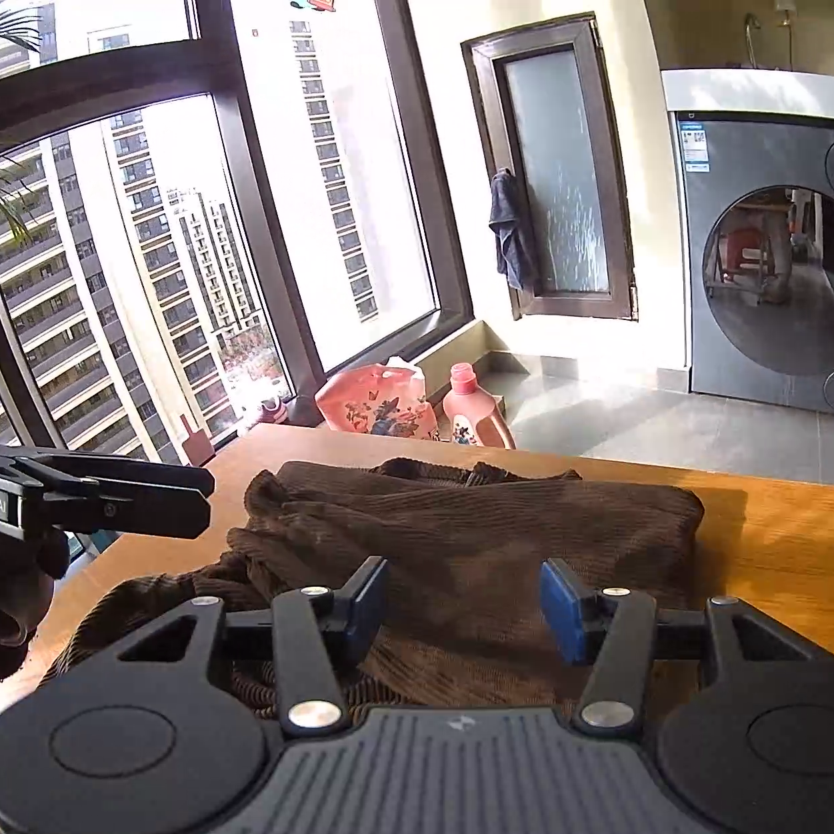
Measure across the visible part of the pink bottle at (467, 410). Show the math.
True size ≈ 13.9 cm
Edges: (445, 416), (502, 401)
Apparent size = √((502 - 445)² + (416 - 401)²) = 59 px
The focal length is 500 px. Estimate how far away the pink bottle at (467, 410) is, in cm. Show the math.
Distance = focal length · true size / apparent size = 500 · 13.9 / 59 = 117.8 cm
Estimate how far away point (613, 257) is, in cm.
140.0
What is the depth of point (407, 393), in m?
1.142
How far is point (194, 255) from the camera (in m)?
0.998
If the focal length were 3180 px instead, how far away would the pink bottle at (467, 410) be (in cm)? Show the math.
Distance = focal length · true size / apparent size = 3180 · 13.9 / 59 = 749.2 cm
